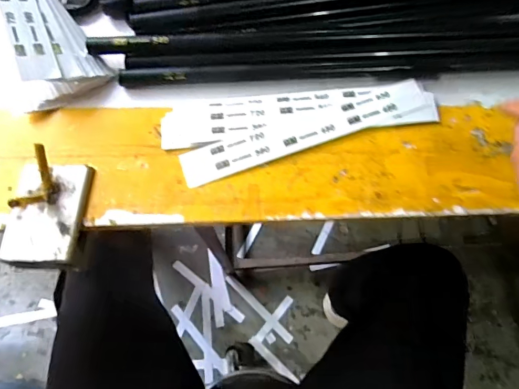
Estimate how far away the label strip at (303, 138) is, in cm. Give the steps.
Opposite edges: (181, 171), (426, 93)
Physical span ≈ 24.0 cm
Span in the image = √((426 - 181)² + (171 - 93)²) = 257 px
Focal length ≈ 390 px
Depth = focal length × physical span / span in the image = 390 × 24.0 / 257 = 36.4 cm
